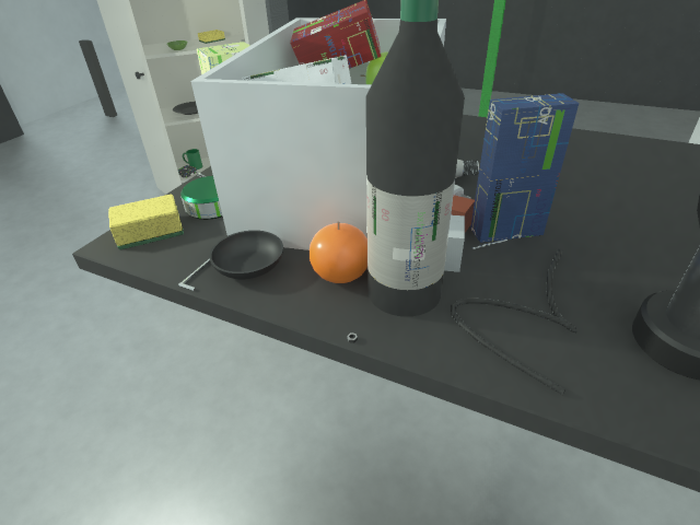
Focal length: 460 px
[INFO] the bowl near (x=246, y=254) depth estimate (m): 0.617
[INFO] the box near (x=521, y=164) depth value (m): 0.563
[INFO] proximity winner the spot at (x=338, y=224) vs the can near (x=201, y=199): spot at (x=338, y=224)
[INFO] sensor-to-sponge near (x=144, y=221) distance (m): 0.633
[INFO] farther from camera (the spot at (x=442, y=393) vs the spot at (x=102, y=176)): spot at (x=102, y=176)
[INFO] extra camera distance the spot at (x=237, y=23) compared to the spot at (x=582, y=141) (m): 1.317
